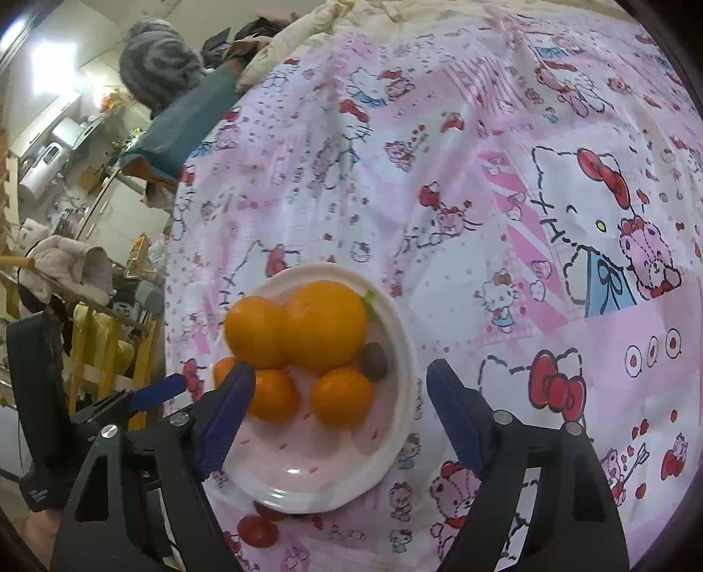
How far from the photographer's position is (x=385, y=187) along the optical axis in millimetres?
231

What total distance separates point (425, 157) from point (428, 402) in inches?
7.97

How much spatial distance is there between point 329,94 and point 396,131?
14.5 centimetres

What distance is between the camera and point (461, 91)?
8.11 inches

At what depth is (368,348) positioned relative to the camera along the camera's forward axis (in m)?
0.173

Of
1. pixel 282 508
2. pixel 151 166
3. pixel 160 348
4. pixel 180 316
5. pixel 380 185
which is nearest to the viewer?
pixel 282 508

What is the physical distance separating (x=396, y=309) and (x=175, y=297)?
37.7 centimetres

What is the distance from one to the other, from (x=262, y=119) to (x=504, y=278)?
0.456 meters

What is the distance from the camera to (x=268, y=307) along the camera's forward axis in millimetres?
204

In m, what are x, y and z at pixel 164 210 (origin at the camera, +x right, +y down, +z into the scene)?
(-1.729, -0.805, 2.159)

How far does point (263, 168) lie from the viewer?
340mm

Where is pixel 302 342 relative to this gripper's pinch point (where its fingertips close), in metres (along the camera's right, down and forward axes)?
(-0.026, -0.005, 0.043)

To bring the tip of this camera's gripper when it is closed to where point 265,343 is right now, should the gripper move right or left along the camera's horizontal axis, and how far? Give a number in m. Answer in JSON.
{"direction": "left", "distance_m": 0.057}

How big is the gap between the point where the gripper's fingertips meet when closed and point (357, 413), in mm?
46

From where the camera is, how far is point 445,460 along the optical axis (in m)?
0.127

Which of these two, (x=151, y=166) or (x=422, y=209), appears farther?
(x=151, y=166)

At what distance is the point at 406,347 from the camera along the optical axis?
158 millimetres

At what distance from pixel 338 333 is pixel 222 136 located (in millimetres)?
412

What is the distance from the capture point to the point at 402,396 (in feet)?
0.492

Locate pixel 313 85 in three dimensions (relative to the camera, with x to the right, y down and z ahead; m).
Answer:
(-0.049, -0.377, 0.384)

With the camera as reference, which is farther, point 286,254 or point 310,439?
point 286,254

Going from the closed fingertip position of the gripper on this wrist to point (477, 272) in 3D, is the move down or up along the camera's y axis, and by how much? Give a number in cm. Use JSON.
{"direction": "up", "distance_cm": 5.0}

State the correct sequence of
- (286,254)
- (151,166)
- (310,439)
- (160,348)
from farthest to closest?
1. (160,348)
2. (151,166)
3. (286,254)
4. (310,439)

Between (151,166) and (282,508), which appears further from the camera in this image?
(151,166)

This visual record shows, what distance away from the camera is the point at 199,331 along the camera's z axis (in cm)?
28.0

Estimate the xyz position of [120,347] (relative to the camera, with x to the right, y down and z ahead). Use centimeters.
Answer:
(-141.0, 34.4, 128.4)
